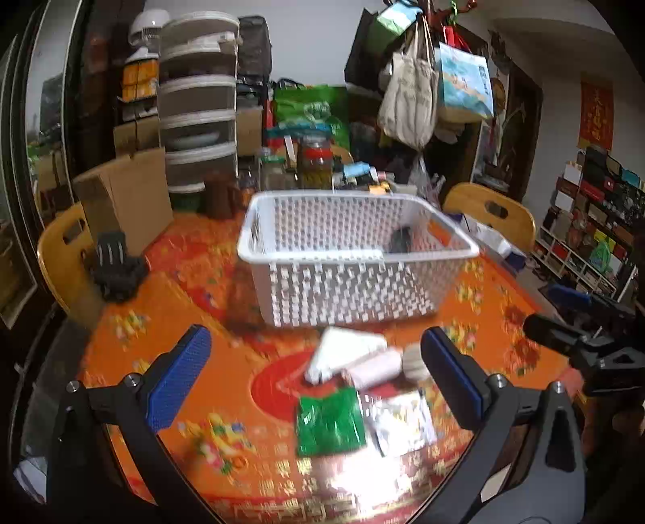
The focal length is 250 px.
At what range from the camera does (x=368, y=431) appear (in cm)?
20.6

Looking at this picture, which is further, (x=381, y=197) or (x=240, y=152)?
(x=240, y=152)

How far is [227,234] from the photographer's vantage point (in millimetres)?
535

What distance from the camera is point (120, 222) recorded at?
0.36 m

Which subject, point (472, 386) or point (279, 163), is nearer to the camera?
point (472, 386)

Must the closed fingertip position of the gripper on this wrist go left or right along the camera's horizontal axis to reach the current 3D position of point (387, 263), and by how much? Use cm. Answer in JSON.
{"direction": "right", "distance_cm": 7.7}

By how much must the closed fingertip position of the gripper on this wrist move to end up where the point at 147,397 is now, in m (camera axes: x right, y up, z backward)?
(-0.054, -0.011, 0.075)

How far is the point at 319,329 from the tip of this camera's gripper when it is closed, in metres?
0.21

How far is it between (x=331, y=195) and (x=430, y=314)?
26.1cm

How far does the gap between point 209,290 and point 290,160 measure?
0.90 m

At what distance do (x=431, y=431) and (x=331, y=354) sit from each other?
0.488ft

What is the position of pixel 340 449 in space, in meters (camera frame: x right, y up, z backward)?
(0.022, -0.181, -0.177)

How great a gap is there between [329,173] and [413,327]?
1.784 feet

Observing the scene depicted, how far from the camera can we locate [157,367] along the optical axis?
0.07m

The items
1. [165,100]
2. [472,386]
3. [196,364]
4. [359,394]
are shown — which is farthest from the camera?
[165,100]

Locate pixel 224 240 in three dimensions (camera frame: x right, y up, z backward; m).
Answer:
(-0.199, 0.030, -0.512)

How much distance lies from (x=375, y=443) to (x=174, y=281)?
39.5cm

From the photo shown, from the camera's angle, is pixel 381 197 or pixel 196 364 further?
pixel 381 197

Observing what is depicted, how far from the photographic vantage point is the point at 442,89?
2.317ft

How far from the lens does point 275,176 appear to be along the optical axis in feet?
1.96

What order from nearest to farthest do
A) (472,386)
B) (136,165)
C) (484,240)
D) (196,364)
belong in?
(472,386) → (196,364) → (136,165) → (484,240)

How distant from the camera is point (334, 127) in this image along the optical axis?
1.13 meters

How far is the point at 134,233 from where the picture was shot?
0.41m

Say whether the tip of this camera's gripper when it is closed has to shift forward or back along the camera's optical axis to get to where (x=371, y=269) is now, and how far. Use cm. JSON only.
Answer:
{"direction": "forward", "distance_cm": 13.1}

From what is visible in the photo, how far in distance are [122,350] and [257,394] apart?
206 millimetres

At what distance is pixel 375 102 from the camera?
52.30 inches

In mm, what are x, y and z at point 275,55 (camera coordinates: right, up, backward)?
(-238, 1156, -1082)
